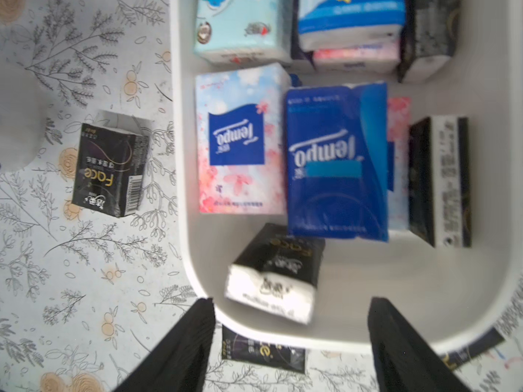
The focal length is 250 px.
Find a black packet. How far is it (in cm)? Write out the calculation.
Position in the image: (113, 150)
Endpoints: (102, 212), (116, 129)
Size in pixels = √((116 - 102)² + (212 - 129)²) = 84 px
Physical size ≈ 6.2 cm
Distance = focal length × physical size / size in pixels = 250 × 6.2 / 84 = 18.5 cm
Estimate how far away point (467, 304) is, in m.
0.12
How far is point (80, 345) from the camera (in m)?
0.23
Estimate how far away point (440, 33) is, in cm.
12.4
